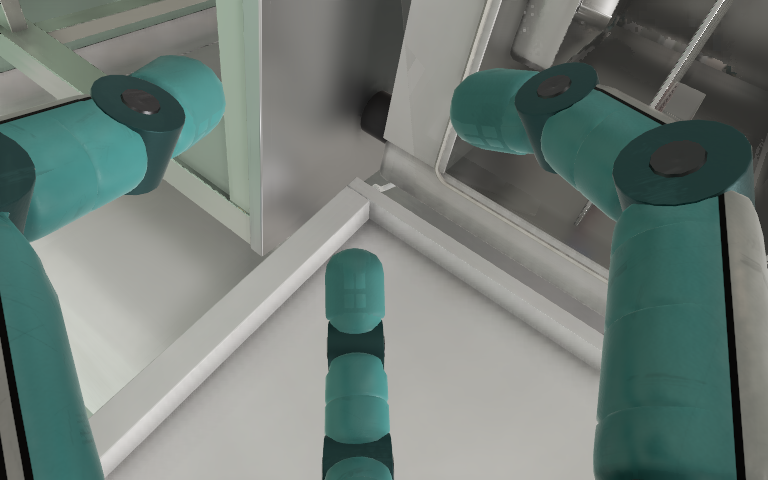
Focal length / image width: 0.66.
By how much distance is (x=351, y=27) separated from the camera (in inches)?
21.26

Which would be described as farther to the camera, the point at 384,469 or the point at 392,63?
the point at 392,63

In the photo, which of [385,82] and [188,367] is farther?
[385,82]

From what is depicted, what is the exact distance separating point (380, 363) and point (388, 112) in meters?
0.492

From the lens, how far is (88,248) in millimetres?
809

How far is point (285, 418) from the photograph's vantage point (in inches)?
19.37

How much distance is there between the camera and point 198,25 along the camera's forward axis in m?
1.286

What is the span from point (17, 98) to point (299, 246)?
0.825m

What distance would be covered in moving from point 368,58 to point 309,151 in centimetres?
12.9

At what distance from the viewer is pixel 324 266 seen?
1.935 ft

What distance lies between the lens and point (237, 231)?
2.179 feet

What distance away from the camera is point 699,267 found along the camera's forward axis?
0.208ft

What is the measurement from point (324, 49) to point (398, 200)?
1.658 ft

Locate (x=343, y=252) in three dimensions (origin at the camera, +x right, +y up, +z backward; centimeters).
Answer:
(-1.3, -0.4, -16.0)

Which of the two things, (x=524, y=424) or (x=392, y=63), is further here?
(x=392, y=63)

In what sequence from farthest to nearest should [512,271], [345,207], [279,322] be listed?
[512,271] → [345,207] → [279,322]

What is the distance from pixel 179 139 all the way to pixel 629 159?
8.5 cm

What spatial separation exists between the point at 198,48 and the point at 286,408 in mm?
1042

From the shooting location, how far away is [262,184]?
567 mm

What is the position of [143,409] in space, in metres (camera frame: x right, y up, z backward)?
(-0.214, -0.151, -0.455)

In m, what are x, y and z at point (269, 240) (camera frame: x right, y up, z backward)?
(-0.145, -0.001, -0.648)

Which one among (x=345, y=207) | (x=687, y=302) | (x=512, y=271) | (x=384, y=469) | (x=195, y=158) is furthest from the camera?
(x=512, y=271)

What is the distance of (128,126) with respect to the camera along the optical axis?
3.59 inches
